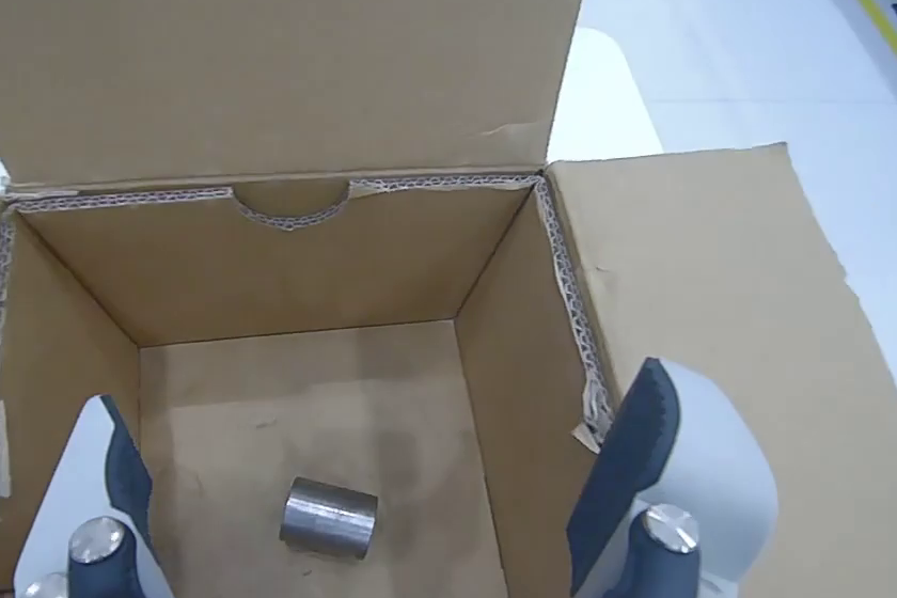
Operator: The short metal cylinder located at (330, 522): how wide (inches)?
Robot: 2.0 in
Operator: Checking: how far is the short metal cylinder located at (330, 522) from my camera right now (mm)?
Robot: 287 mm
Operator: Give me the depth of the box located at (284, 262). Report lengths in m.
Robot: 0.267 m
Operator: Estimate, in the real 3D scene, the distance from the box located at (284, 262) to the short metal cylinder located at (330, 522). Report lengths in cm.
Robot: 14.4 cm
